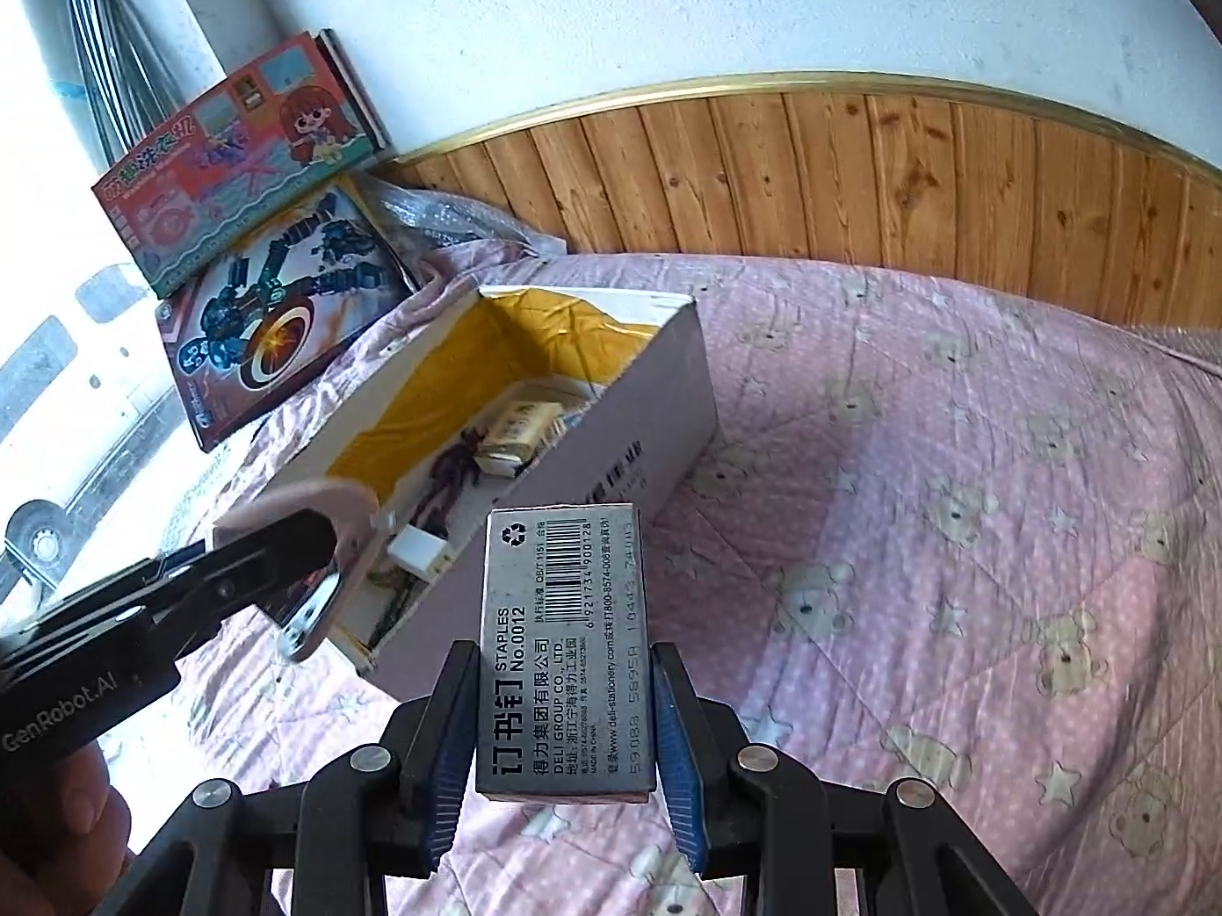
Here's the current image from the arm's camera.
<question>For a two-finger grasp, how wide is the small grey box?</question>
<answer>34 millimetres</answer>
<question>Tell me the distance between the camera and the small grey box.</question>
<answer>107 millimetres from the camera.</answer>
